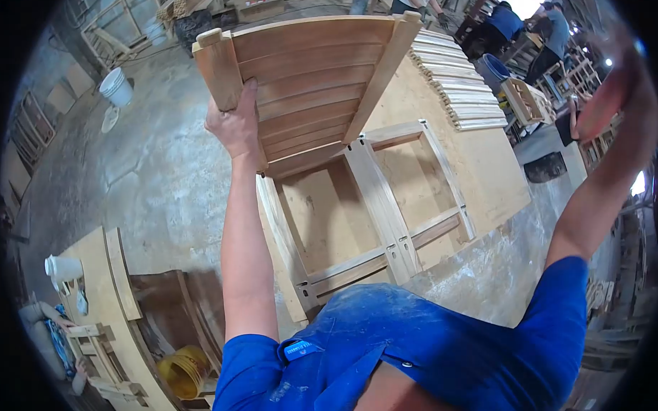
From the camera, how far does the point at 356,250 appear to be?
0.62 m

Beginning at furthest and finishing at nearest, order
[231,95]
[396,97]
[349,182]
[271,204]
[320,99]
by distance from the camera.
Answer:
[396,97] > [349,182] > [271,204] > [320,99] > [231,95]

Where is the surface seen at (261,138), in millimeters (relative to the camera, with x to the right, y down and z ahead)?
(-142, -140, 432)

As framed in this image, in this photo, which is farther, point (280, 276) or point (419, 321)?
point (280, 276)

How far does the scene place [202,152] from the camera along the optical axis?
1.46 m

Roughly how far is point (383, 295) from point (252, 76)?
0.43 m

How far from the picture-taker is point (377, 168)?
0.62 metres

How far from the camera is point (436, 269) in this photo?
57.80 inches

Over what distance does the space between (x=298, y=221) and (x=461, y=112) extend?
772mm

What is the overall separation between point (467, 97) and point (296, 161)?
814 mm

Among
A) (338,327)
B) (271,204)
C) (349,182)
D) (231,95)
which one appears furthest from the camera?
(349,182)

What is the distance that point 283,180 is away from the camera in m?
0.62

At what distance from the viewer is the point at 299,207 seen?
24.25 inches

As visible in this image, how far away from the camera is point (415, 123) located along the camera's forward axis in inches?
26.39

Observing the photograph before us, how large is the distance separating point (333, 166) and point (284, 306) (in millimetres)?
429

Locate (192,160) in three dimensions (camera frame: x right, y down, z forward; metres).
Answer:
(-1.037, -0.333, 1.412)

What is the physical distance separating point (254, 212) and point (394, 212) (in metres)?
0.40

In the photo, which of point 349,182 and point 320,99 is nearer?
point 320,99

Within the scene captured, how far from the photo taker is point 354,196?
0.65 metres

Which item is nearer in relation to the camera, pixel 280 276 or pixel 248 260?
pixel 248 260

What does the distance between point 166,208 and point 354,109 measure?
1.55 meters

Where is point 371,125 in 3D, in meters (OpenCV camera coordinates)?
(0.143, -0.269, 0.700)

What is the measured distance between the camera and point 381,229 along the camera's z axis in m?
0.59
